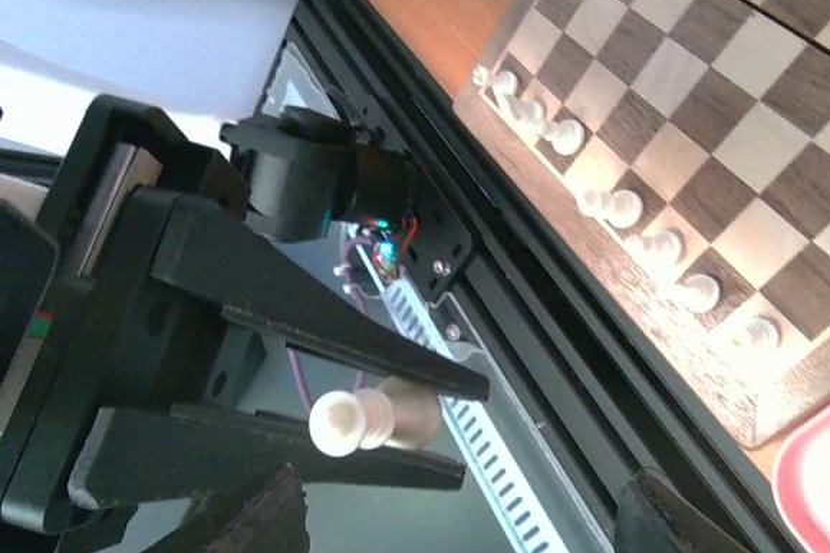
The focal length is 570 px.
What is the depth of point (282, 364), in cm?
63.0
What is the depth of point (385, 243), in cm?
48.0
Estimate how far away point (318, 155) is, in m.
0.36
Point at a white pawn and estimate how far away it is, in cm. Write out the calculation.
Location: (697, 293)
Edge pixels: (672, 293), (720, 293)
Span in pixels = 720 - 672 = 48 px
Real span ≈ 2.3 cm
Distance from the camera = focal length * real span / span in pixels = 570 * 2.3 / 48 = 27.3 cm
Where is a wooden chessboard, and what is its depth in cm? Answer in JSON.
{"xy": [744, 96], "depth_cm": 25.6}
